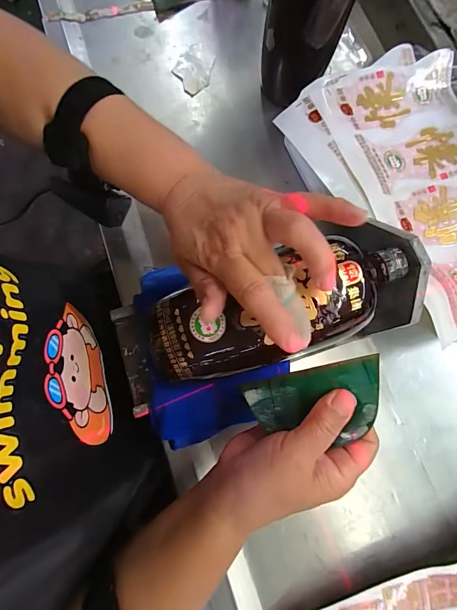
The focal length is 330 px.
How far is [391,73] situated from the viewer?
1.208 feet

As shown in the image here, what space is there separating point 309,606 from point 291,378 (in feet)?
0.705

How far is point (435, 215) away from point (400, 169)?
63mm

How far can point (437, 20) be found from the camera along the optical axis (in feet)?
1.414

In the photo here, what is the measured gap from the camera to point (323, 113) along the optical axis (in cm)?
34.7

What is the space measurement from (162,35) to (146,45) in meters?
0.026

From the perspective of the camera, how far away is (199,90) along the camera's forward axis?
423 millimetres

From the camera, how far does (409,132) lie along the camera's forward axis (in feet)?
1.206

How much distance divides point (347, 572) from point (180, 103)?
1.762 feet

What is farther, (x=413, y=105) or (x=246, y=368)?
(x=413, y=105)

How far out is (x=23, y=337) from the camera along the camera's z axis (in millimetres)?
207

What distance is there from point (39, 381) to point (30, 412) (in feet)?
0.074

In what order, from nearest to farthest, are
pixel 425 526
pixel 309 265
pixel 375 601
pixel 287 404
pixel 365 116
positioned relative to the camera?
pixel 309 265 → pixel 287 404 → pixel 375 601 → pixel 425 526 → pixel 365 116

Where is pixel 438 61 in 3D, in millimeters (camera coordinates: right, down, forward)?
(243, -282, 374)

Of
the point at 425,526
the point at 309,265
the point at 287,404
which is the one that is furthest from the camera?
the point at 425,526

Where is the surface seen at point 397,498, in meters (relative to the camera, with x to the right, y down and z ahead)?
(0.165, 0.188, 0.327)

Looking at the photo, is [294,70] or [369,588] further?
[294,70]

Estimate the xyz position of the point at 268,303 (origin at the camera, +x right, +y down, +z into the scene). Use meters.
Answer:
(0.024, -0.001, 0.196)

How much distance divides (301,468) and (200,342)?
104mm

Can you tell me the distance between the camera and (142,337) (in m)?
0.326

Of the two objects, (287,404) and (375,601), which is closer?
(287,404)

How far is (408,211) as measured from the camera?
0.342 metres

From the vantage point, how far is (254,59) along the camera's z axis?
0.480 meters
